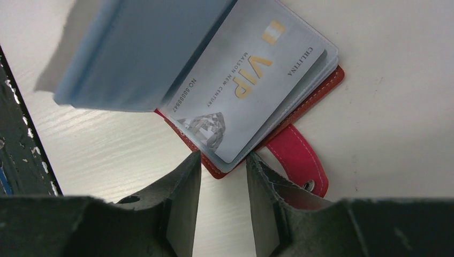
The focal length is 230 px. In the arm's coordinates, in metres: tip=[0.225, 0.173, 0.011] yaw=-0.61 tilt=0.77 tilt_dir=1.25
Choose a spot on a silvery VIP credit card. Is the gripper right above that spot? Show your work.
Silvery VIP credit card: at (264, 50)
Spot straight below the gripper: (223, 155)
Offset right in the image ~ 0.025 m
Offset up in the image ~ 0.064 m
Image right, in the arm's axes = (cos(yaw), sin(yaw)) = (cos(-0.61), sin(-0.61)) = (0.820, -0.573)
Image up, in the arm's axes = (-sin(yaw), cos(yaw)) = (0.573, 0.820)
Move = offset right * image right + offset up * image up = 0.025 * (0.820, -0.573) + 0.064 * (0.573, 0.820) = (0.057, 0.038) m
Goal = tip + move = (0.225, 0.173) + (0.057, 0.038) = (0.282, 0.211) m
Distance to move = sqrt(0.057**2 + 0.038**2) = 0.069 m
Lined up (within 0.02 m)? 0.069 >= 0.02, so no
